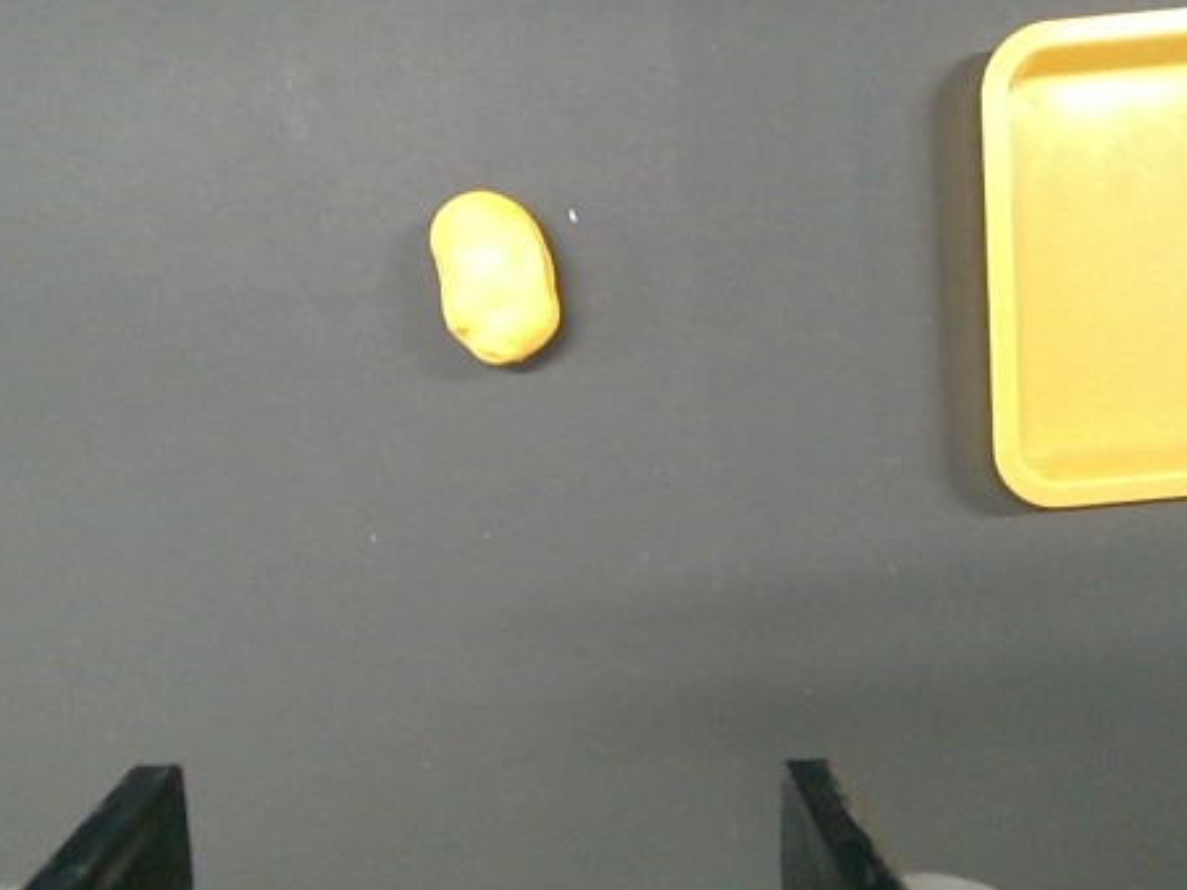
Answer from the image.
A hand reaching in from which edge of the photo is more likely to knock the tray at (1183, 156), right or left? -> right
If one arm comes in from the left edge of the photo and another from the right, which arm is nearer to the tray at (1183, 156), left or right? -> right
